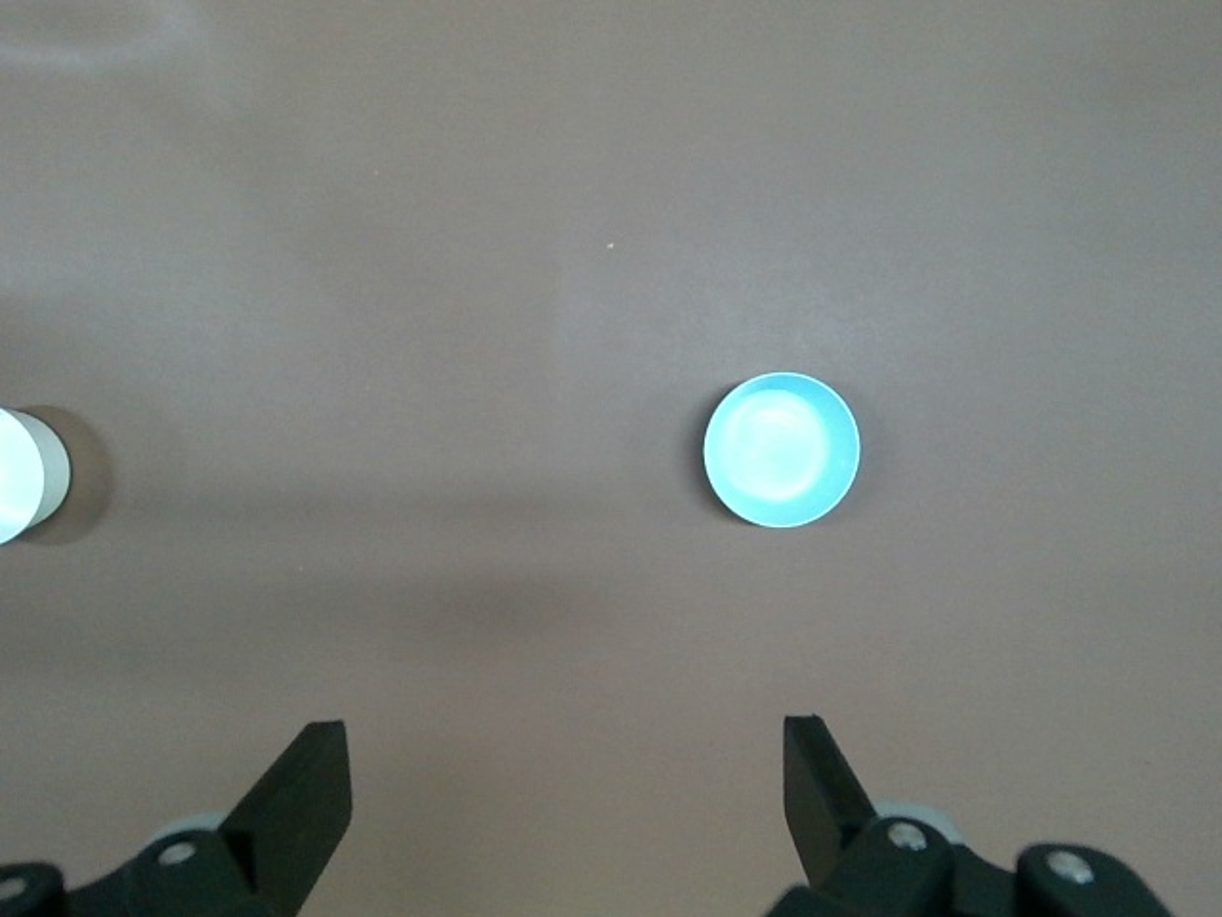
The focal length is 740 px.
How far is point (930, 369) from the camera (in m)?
0.605
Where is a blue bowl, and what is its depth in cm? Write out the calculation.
Location: (781, 446)
Endpoints: (703, 450), (860, 450)
Apparent span = 860 - 703 = 157 px
Physical span ≈ 12.4 cm
Depth = focal length * physical span / apparent span = 740 * 12.4 / 157 = 58.4 cm
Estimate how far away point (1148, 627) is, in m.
0.616
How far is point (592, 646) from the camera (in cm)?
63.4
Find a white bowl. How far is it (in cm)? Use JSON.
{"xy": [25, 474], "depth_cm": 56.7}
